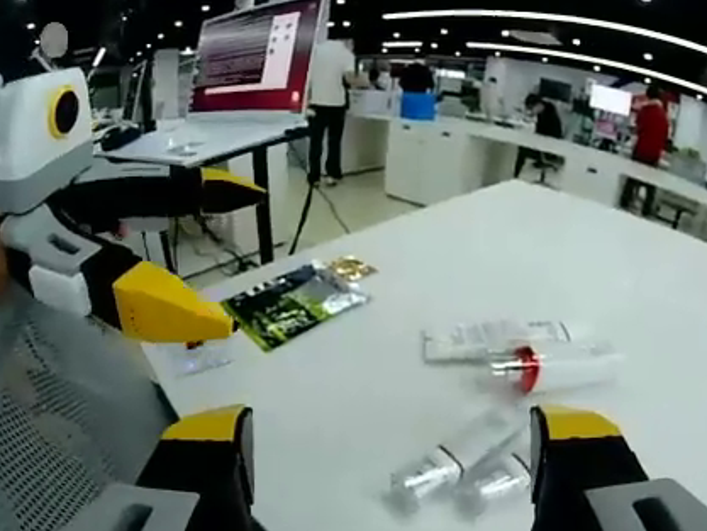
In this picture, how far from the camera is the point at (431,189)? No need to be exact. -> 2.92 metres
Give me the depth of the point at (331,348). No need to be exact. -> 0.36 metres
The point at (239,518) is how far from the camera? No need to be exact. -> 0.07 metres
From the camera's point of view, is the point at (478,233) or the point at (382,511) farther away? -> the point at (478,233)
Work out how far the point at (217,236) is from the camera's viewpoint. No need to be exact. -> 2.07 metres
distance from camera to the point at (309,525)? No need to be exact. -> 0.19 metres
Let me check the distance from the point at (217,236) to the point at (309,525). No need to be exact. -> 2.07 metres
Distance, the point at (239,518) to the point at (331,348)? No need to be exact. -> 0.29 metres
